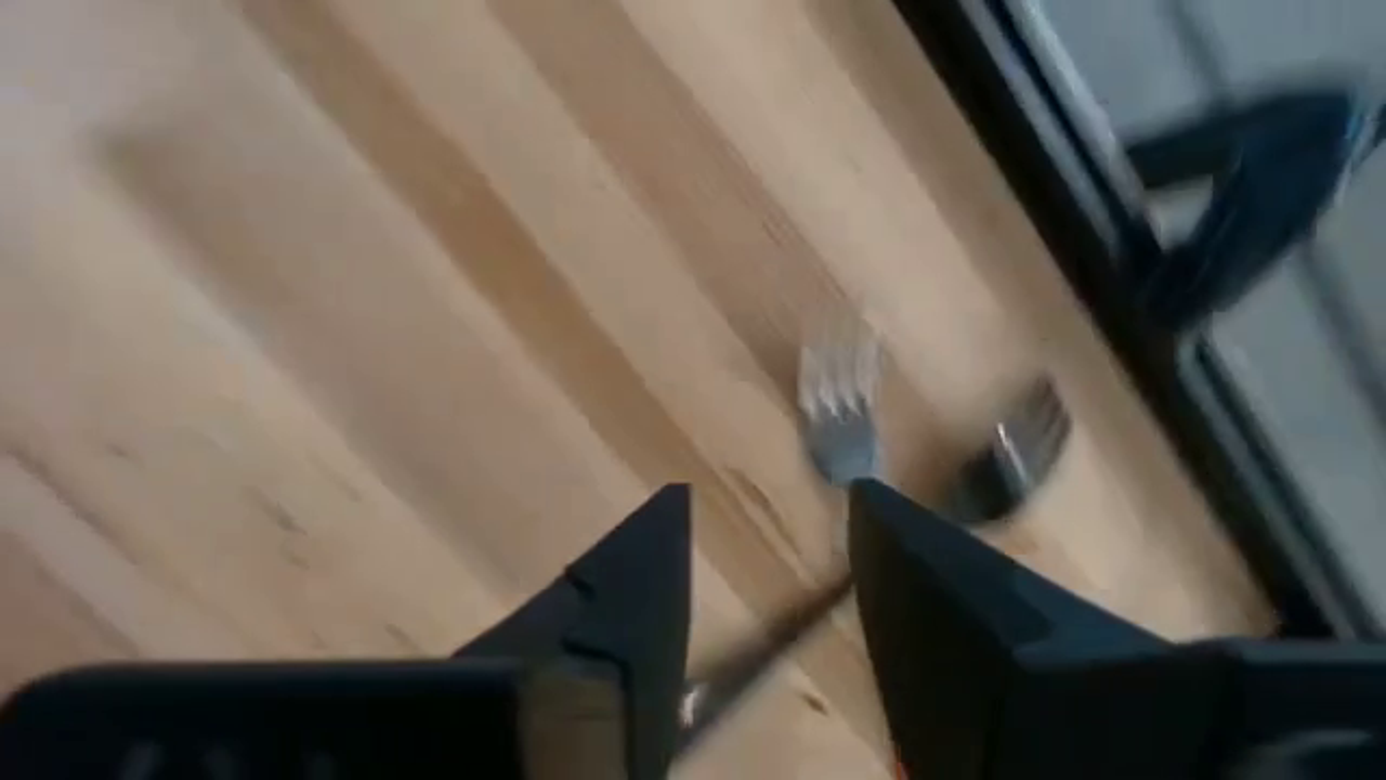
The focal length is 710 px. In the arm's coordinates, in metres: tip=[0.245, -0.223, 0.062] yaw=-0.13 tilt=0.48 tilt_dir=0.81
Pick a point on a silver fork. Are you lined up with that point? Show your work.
Silver fork: at (1003, 473)
Going straight down, the gripper lands at: (661, 467)
Gap right in the image ≈ 0.106 m
Gap up in the image ≈ -0.004 m
Image right, in the arm's axes = (cos(yaw), sin(yaw)) = (cos(-0.13), sin(-0.13)) = (0.992, -0.130)
Image up, in the arm's axes = (-sin(yaw), cos(yaw)) = (0.130, 0.992)
Move = gap right * image right + gap up * image up = 0.106 * (0.992, -0.130) + (-0.004) * (0.130, 0.992) = (0.105, -0.018) m
Goal = tip + move = (0.245, -0.223) + (0.105, -0.018) = (0.350, -0.241) m
Distance to move = sqrt(0.105^2 + (-0.018)^2) = 0.107 m
Lined up (within 0.02 m)? 0.107 >= 0.02, so no
